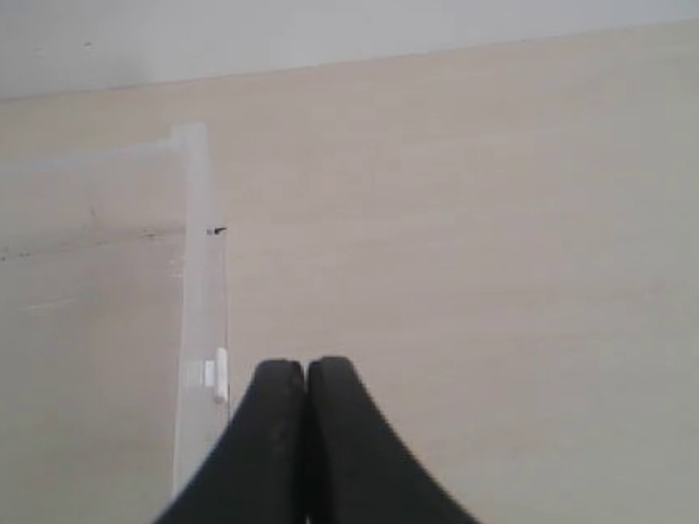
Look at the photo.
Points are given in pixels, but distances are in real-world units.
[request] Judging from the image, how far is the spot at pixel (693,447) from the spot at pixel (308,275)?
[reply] 20.3 centimetres
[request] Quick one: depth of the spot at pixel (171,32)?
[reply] 65.5 centimetres
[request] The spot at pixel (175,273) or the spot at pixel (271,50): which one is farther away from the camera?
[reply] the spot at pixel (271,50)
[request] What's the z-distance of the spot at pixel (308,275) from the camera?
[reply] 45.6 centimetres
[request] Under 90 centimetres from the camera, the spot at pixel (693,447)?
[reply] yep
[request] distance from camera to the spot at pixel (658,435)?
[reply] 35.9 centimetres
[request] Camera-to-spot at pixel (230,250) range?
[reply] 47.8 centimetres
